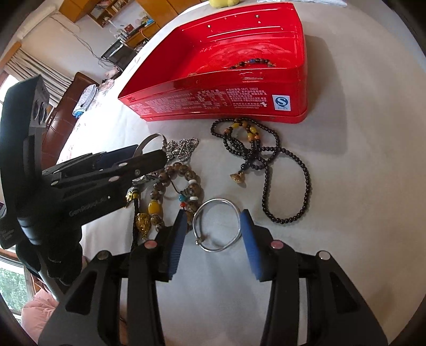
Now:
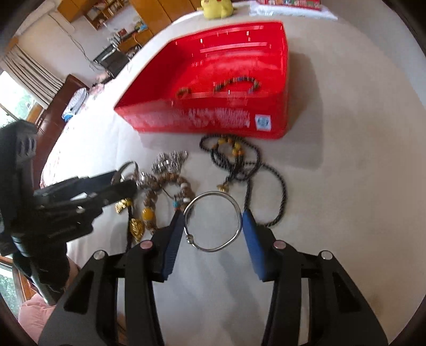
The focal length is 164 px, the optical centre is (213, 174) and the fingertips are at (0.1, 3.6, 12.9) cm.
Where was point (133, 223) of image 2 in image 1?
[139, 218]
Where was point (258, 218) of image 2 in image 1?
[279, 211]
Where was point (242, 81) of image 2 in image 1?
[255, 63]
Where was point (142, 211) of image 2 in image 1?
[148, 204]
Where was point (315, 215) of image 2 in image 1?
[341, 209]
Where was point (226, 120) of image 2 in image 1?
[240, 101]
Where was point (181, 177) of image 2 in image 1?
[190, 169]
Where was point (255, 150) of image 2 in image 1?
[274, 135]
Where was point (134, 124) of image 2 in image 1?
[141, 113]
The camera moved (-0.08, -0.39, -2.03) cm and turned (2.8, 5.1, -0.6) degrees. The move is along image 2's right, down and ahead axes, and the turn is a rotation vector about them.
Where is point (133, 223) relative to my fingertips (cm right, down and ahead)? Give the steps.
Same point in image 1: (139, 218)
Lens distortion: too large to triangulate
Depth ≈ 18.5 cm
Right of the camera ≈ -10.3 cm
Down from the camera ≈ 6.3 cm
From the fingertips = (right, down, depth) - fingertips = (-10.3, 6.3, 18.5) - (0.1, 3.6, 12.9) = (-10.4, 2.7, 5.6) cm
Would the fingertips close on that exact spot? no
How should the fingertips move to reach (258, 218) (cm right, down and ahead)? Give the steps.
Same point in image 1: (279, 211)
Lens distortion: small
Corrected for the turn = (279, 211) rotated by (-2.8, -5.1, 0.6) degrees = (263, 219)
Parallax in x = 263 - 258 = 5 px, too small to triangulate
Depth ≈ 14.7 cm
Right of the camera ≈ 4.3 cm
Down from the camera ≈ 4.1 cm
From the fingertips = (right, down, depth) - fingertips = (4.3, 4.1, 14.7) - (0.1, 3.6, 12.9) = (4.2, 0.5, 1.8) cm
Would the fingertips close on that exact spot? no
